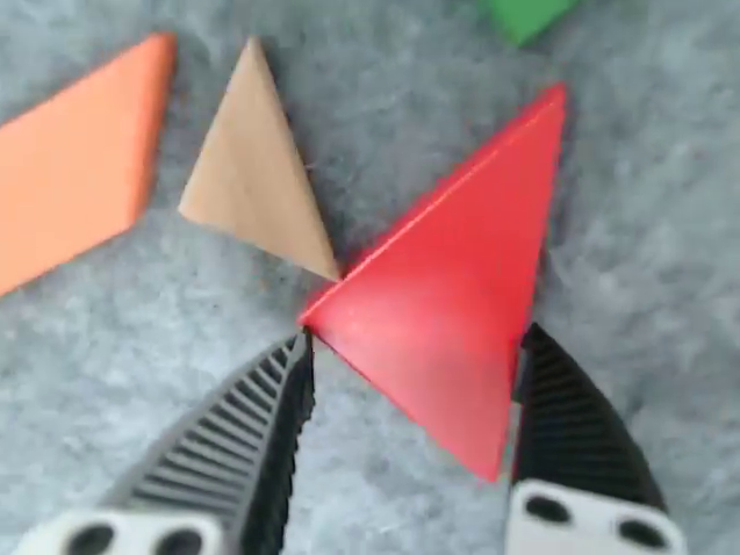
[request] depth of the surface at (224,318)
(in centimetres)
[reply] 11.9 centimetres
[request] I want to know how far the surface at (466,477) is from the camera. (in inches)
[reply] 5.7 inches
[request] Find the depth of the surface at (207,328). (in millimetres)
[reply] 120 millimetres
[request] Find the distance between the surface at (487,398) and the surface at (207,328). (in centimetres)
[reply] 6.7 centimetres
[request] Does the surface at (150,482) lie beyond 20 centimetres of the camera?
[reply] no
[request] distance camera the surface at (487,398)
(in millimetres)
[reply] 122 millimetres
